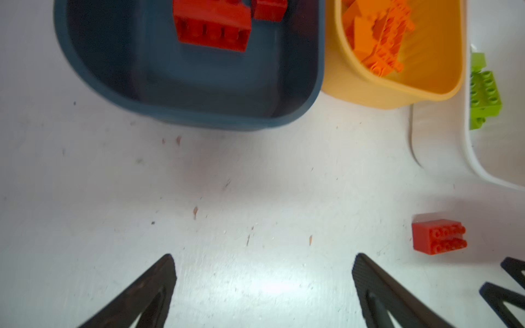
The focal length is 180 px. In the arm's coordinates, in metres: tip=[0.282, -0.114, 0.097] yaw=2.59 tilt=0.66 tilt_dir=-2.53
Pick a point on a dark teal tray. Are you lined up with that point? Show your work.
Dark teal tray: at (199, 85)
Spot straight below the gripper: (235, 229)
Offset right in the picture ≈ -0.038 m
Offset up in the picture ≈ 0.129 m
Picture right, in the arm's axes = (cos(yaw), sin(yaw)) = (cos(2.59), sin(2.59)) = (-0.852, 0.524)
Picture up, in the arm's axes = (-sin(yaw), cos(yaw)) = (-0.524, -0.852)
Move = offset right · picture right + offset up · picture up = -0.038 · (-0.852, 0.524) + 0.129 · (-0.524, -0.852) = (-0.035, -0.130) m
Target = tip + move = (0.282, -0.114) + (-0.035, -0.130) = (0.247, -0.244) m
Distance to move = √((-0.035)² + (-0.130)²) = 0.135 m
Lined up (within 0.02 m)? 0.135 ≥ 0.02, so no
